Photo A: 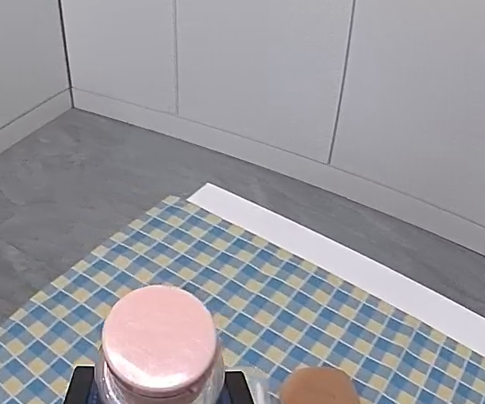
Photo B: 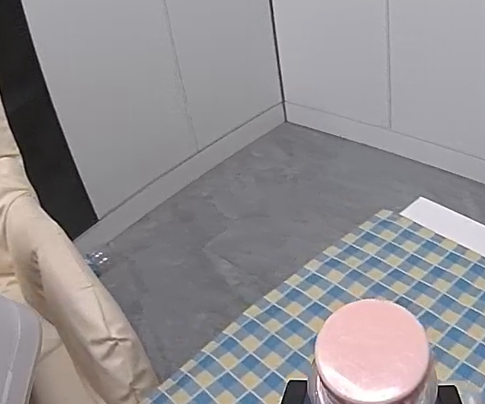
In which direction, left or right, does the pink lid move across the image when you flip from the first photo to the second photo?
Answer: Right
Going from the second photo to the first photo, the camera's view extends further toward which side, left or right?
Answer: Right
